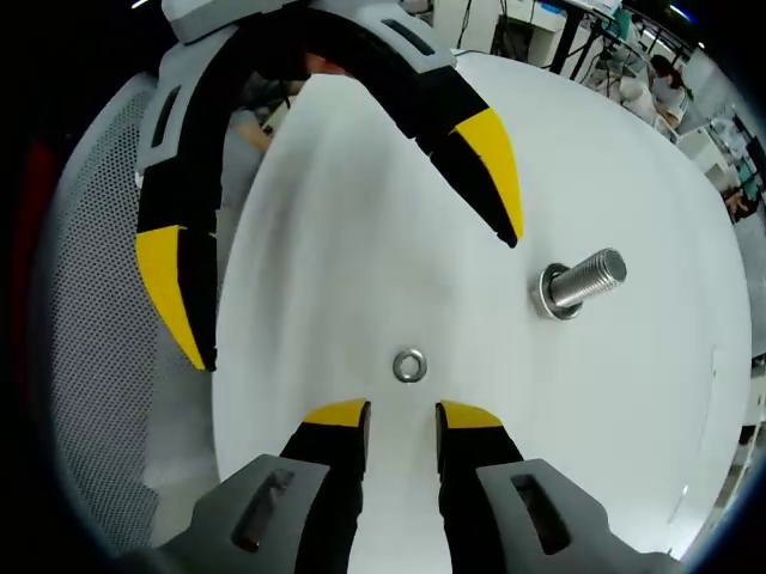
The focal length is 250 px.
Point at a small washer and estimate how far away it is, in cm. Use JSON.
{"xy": [411, 353], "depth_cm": 14.4}
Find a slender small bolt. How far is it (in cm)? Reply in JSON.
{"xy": [565, 287], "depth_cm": 11.5}
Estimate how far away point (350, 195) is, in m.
0.173
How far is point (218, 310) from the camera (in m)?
0.157
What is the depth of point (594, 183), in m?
0.170
